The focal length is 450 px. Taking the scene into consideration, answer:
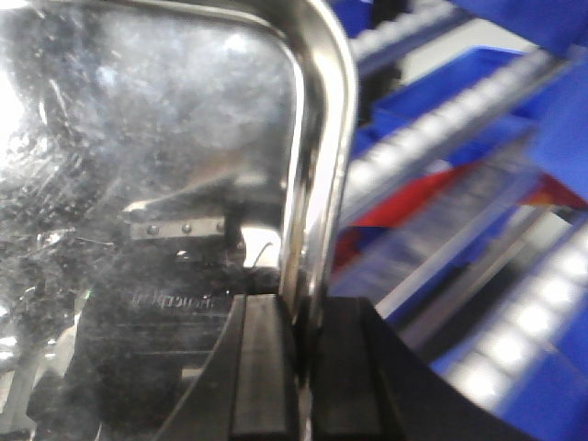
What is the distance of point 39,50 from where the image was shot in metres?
0.119

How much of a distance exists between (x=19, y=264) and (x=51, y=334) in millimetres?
24

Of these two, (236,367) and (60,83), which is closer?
(236,367)

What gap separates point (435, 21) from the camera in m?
0.634

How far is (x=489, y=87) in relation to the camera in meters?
0.537

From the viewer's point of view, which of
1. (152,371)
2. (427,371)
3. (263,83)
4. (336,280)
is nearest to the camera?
(427,371)

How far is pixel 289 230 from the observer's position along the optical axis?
0.431 feet

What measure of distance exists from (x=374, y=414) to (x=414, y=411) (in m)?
0.010

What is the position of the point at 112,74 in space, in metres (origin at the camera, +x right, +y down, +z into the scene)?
(-0.048, -0.035, 0.123)

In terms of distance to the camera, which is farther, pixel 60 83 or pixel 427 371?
pixel 60 83

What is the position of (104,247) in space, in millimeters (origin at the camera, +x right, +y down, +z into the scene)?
(-53, 12, 128)

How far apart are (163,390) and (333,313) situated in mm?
73

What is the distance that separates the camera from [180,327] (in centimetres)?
14.0

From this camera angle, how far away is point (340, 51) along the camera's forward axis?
0.117m

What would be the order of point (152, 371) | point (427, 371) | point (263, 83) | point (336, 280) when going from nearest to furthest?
point (427, 371) < point (263, 83) < point (152, 371) < point (336, 280)

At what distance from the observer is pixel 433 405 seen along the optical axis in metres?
0.070

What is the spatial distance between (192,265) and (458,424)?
0.087 metres

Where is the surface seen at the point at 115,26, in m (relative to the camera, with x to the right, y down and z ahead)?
(-0.045, -0.046, 0.118)

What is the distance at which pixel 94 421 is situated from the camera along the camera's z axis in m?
0.149

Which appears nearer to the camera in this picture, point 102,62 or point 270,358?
point 270,358

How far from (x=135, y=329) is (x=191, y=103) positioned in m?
0.069

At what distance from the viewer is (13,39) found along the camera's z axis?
0.123 m
